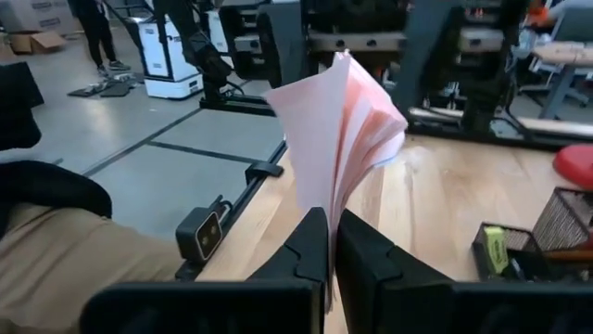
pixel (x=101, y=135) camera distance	2.5 meters.
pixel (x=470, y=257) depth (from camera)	0.4 meters.
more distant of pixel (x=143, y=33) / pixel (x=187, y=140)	Pixel (x=143, y=33).
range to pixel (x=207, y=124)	2.6 meters.
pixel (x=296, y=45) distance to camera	0.2 meters.
